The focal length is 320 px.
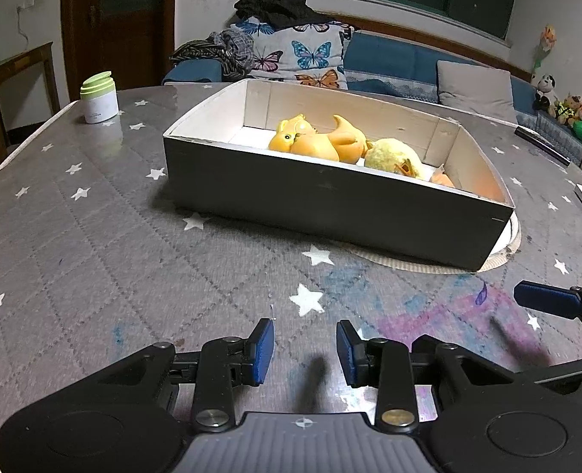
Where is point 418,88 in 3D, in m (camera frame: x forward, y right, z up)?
(1.774, 0.811, 0.964)

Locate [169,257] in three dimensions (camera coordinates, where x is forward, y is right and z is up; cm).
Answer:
(23.1, -9.3, -1.5)

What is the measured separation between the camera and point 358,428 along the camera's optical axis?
0.06 metres

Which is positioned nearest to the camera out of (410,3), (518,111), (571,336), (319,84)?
(571,336)

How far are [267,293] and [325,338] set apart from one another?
51 millimetres

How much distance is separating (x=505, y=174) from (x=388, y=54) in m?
1.67

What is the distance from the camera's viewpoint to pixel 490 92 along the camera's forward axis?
1652 millimetres

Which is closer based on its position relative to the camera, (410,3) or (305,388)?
(305,388)

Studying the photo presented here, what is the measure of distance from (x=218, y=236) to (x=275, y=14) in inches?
64.57

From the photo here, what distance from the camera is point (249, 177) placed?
230 millimetres

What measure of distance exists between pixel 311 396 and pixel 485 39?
3192 mm

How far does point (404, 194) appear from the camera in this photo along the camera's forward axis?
8.31 inches

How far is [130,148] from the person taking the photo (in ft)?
1.18

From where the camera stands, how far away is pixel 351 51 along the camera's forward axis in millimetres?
1659

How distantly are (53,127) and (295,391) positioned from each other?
1.917 feet

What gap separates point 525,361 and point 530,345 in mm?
19

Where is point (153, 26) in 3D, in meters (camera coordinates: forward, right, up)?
(1.698, -0.966, 1.462)

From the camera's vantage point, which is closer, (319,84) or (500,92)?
(319,84)

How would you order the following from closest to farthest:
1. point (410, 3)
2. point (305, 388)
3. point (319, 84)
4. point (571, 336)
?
point (305, 388)
point (571, 336)
point (319, 84)
point (410, 3)

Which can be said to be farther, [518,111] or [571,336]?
[518,111]

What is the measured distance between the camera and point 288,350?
183 mm

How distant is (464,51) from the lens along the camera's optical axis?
6.369 ft

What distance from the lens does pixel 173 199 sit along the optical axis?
0.27 m
